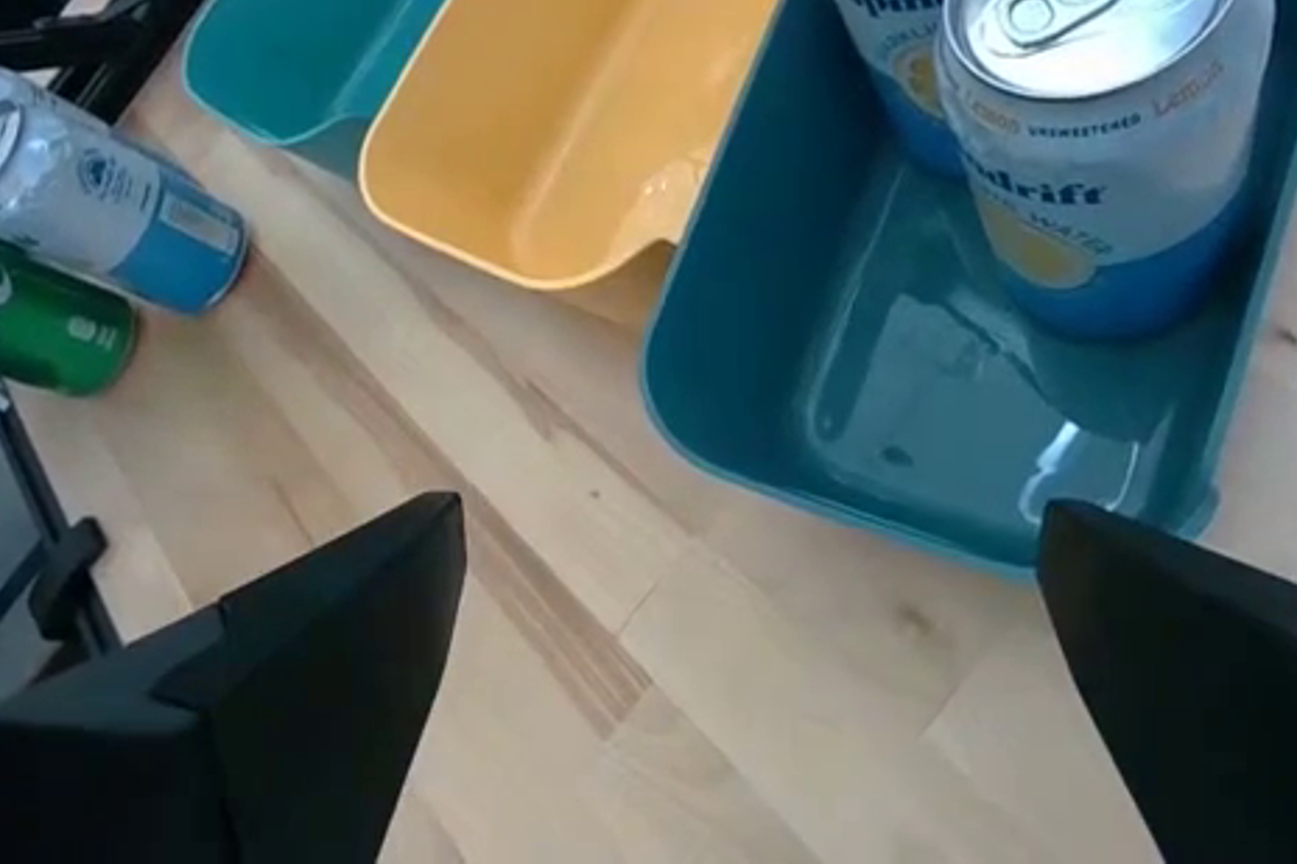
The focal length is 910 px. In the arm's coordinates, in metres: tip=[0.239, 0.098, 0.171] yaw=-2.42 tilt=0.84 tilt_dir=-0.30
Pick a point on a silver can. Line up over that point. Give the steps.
Silver can: at (54, 183)
Where the gripper would land: (1023, 610)
Offset right in the image ~ -0.370 m
Offset up in the image ~ 0.191 m
Image right, in the arm's axes = (cos(yaw), sin(yaw)) = (cos(-2.42), sin(-2.42)) = (-0.751, -0.661)
Image up, in the arm's axes = (-sin(yaw), cos(yaw)) = (0.661, -0.751)
Move = offset right * image right + offset up * image up = -0.370 * (-0.751, -0.661) + 0.191 * (0.661, -0.751) = (0.404, 0.101) m
Target = tip + move = (0.239, 0.098) + (0.404, 0.101) = (0.643, 0.199) m
Distance to move = sqrt(0.404**2 + 0.101**2) = 0.416 m
Lined up before moving (within 0.02 m)? 0.416 >= 0.02, so no
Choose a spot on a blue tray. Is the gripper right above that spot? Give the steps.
Blue tray: at (853, 384)
Where the gripper would land: (1023, 610)
Offset right in the image ~ -0.044 m
Offset up in the image ~ 0.074 m
Image right, in the arm's axes = (cos(yaw), sin(yaw)) = (cos(-2.42), sin(-2.42)) = (-0.751, -0.661)
Image up, in the arm's axes = (-sin(yaw), cos(yaw)) = (0.661, -0.751)
Move = offset right * image right + offset up * image up = -0.044 * (-0.751, -0.661) + 0.074 * (0.661, -0.751) = (0.082, -0.026) m
Target = tip + move = (0.239, 0.098) + (0.082, -0.026) = (0.321, 0.072) m
Distance to move = sqrt(0.082**2 + (-0.026)**2) = 0.086 m
Lined up (within 0.02 m)? 0.086 >= 0.02, so no
